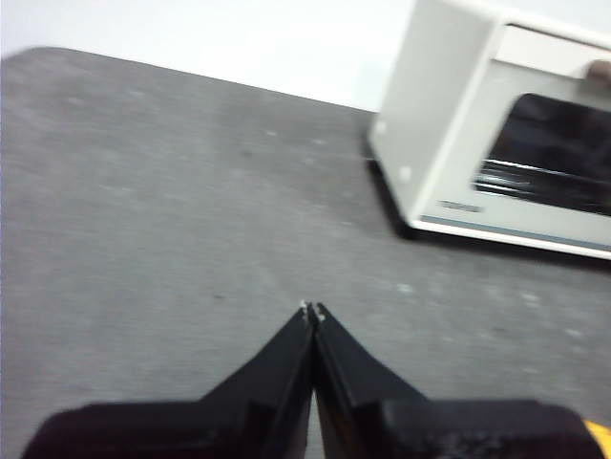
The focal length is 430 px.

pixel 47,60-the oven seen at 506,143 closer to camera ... The oven seen at 506,143.
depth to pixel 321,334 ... 107 mm.
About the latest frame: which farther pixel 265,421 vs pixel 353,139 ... Pixel 353,139.
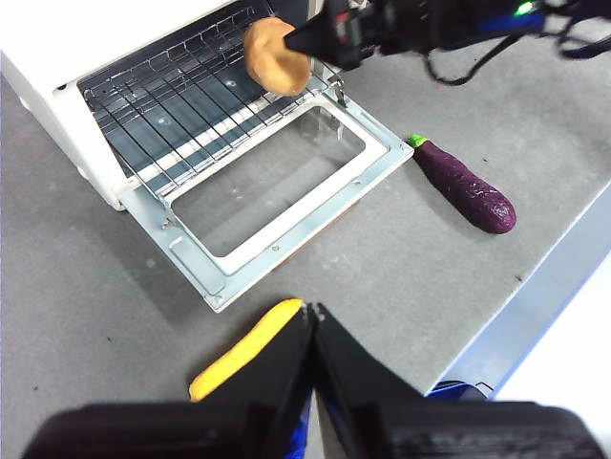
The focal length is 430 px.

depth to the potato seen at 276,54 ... 440 mm.
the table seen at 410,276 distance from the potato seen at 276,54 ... 274 mm.
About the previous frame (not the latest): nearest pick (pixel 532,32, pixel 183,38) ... Pixel 532,32.
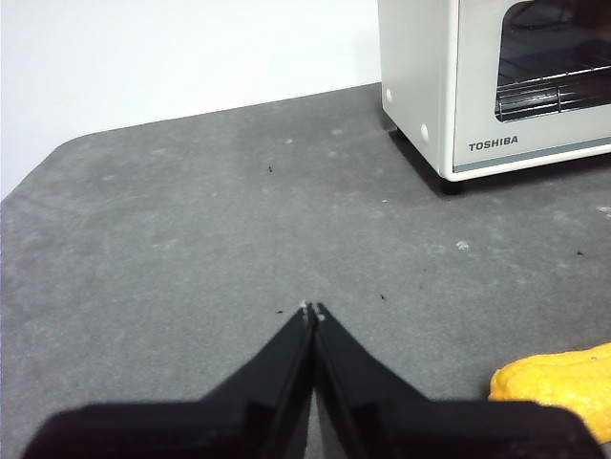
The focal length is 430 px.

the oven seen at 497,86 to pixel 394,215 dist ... 131 mm.
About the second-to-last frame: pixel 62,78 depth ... 310 mm.
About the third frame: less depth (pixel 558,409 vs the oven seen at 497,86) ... Pixel 558,409.
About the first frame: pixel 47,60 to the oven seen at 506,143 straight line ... 603 mm.
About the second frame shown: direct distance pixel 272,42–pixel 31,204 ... 322 mm.
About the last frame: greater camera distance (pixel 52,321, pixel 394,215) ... Pixel 394,215.
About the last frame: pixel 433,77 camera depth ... 349 mm.
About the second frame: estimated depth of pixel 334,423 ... 89 mm.
